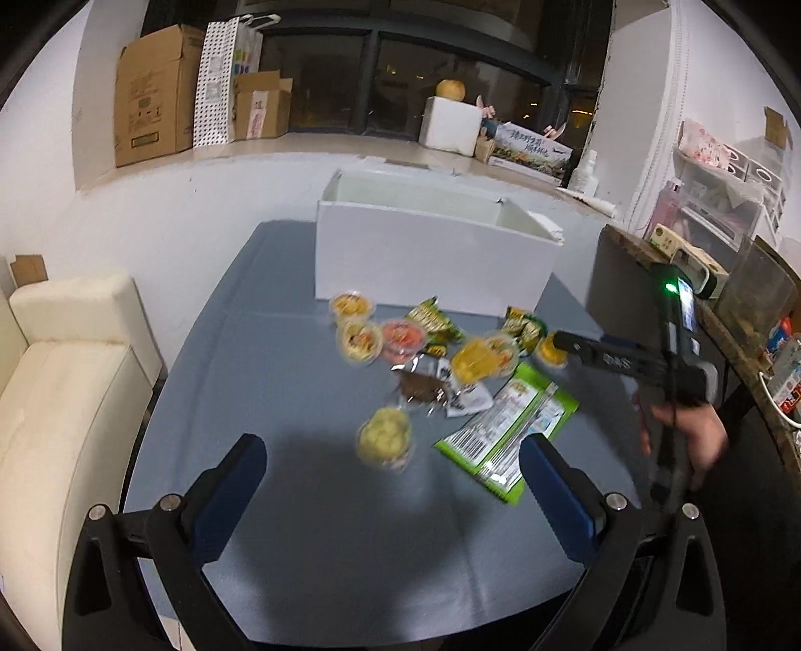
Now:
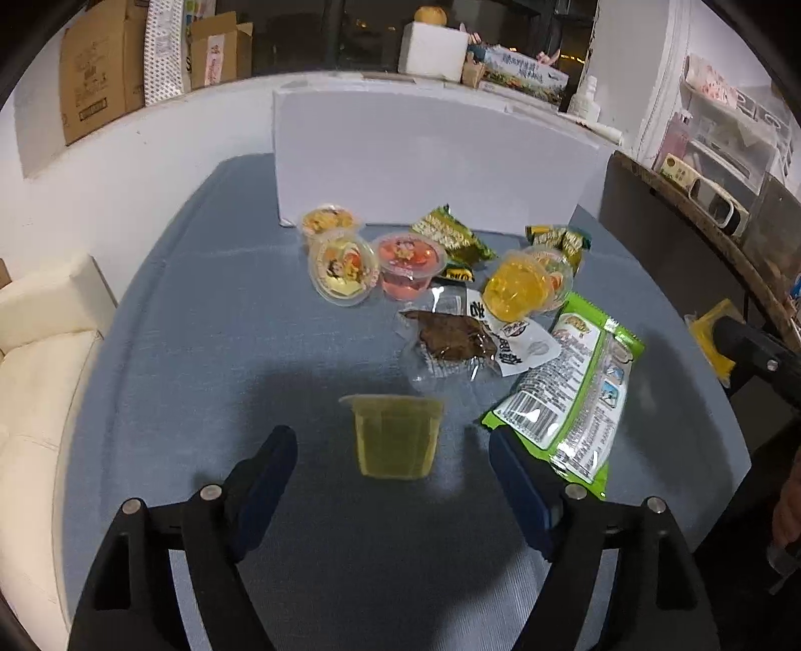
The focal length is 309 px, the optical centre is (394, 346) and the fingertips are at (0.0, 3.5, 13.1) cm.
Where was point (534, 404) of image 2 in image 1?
[471, 437]
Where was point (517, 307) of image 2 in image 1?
[474, 374]
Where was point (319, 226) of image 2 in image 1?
[344, 308]
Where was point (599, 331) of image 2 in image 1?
[537, 393]
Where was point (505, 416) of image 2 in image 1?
[452, 443]
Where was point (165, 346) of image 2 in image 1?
[228, 384]
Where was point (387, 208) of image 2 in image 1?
[395, 290]
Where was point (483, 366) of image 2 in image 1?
[437, 408]
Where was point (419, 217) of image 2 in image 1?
[415, 304]
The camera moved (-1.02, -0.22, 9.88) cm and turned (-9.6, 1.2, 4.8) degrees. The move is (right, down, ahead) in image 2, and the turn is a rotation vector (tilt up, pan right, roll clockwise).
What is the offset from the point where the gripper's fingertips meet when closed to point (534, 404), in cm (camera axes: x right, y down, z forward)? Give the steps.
In image 1: (471, 437)
Lens distortion: too large to triangulate
Depth ≈ 14.5 cm
Right of the camera ≈ 7.2 cm
Down from the camera ≈ 3.0 cm
From the fingertips = (right, down, depth) - fingertips = (7.2, 3.0, 14.5) - (0.0, 3.5, 13.1) = (7.2, -0.5, 1.4) cm
Between the fingers? no
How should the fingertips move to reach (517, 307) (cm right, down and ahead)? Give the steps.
In image 1: (474, 374)
Lens distortion: too large to triangulate
Depth ≈ 18.1 cm
Right of the camera ≈ 7.7 cm
Down from the camera ≈ -2.4 cm
From the fingertips = (right, down, depth) - fingertips = (7.7, -2.4, 18.1) - (0.0, 3.5, 13.1) = (7.7, -5.9, 5.0) cm
Between the fingers? no
